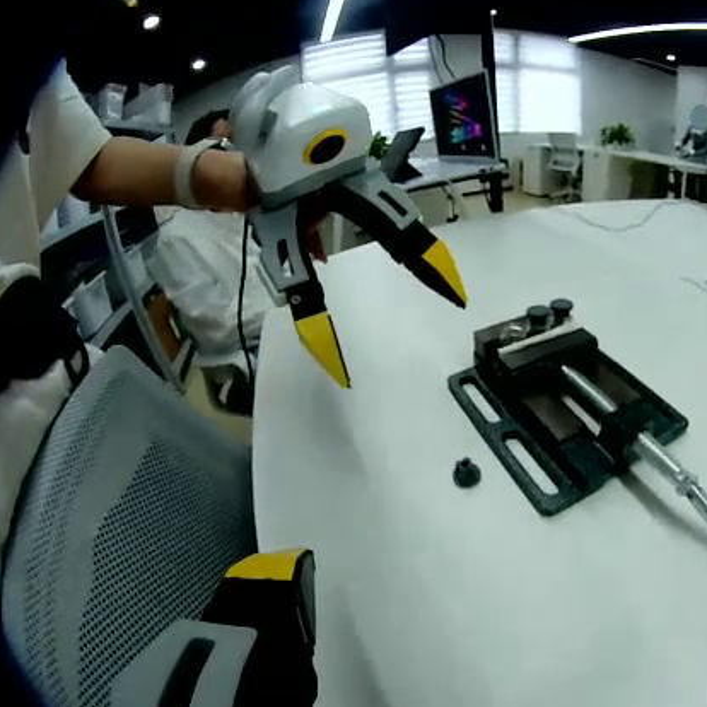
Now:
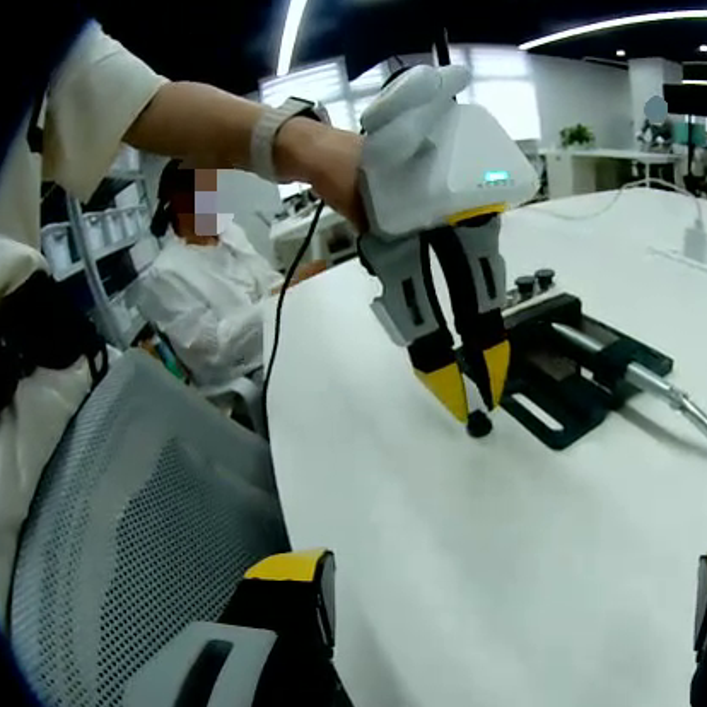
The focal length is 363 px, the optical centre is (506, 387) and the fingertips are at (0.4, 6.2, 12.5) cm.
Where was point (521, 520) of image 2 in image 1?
[499, 590]
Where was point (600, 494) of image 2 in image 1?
[586, 573]
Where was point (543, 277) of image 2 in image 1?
[560, 309]
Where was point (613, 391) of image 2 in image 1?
[618, 459]
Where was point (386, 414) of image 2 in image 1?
[373, 443]
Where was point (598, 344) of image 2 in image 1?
[610, 402]
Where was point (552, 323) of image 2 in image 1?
[562, 366]
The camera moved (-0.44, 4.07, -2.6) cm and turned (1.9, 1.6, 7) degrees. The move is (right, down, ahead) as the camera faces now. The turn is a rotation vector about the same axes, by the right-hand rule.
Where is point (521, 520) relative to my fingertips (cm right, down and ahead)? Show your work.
Same point in image 1: (499, 590)
Lens distortion: too large to triangulate
Depth ≈ 19.7 cm
Right of the camera ≈ 0.8 cm
Down from the camera ≈ 7.5 cm
Offset = (right, down, depth) − fingertips = (0.8, 7.5, 19.7) − (0.4, 6.2, 12.5) = (0.4, 1.3, 7.2) cm
Between the fingers? no
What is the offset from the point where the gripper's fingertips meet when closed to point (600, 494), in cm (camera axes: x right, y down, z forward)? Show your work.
Same point in image 1: (586, 573)
Lens distortion: too large to triangulate
Depth ≈ 20.4 cm
Right of the camera ≈ 5.5 cm
Down from the camera ≈ 6.3 cm
Offset = (right, down, depth) − fingertips = (5.5, 6.3, 20.4) − (0.4, 6.2, 12.5) = (5.1, 0.1, 7.9) cm
Between the fingers? no
